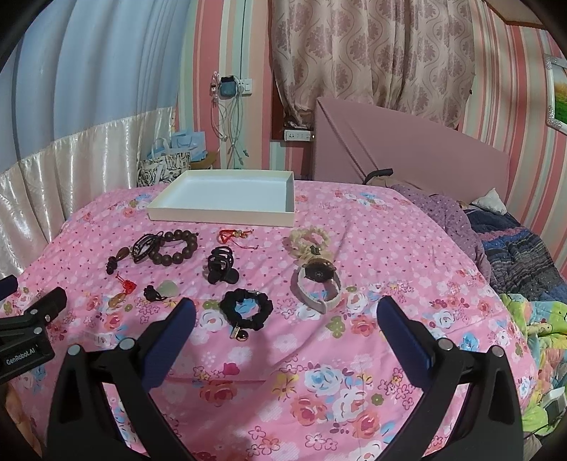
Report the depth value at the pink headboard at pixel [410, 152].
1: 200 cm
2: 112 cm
2
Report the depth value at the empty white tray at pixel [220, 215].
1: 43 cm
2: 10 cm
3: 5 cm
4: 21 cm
1
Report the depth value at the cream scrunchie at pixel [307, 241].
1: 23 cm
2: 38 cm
2
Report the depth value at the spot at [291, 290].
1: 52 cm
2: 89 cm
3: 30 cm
3
